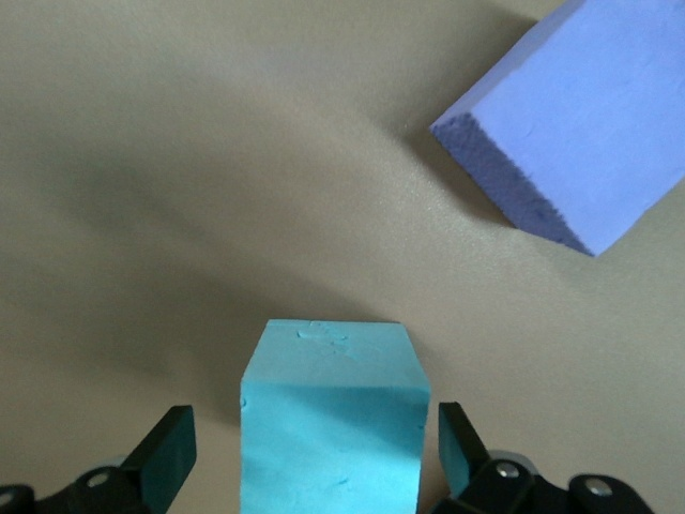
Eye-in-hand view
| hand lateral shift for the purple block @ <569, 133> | Right 8 cm. |
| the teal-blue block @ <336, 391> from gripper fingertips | 4 cm. |
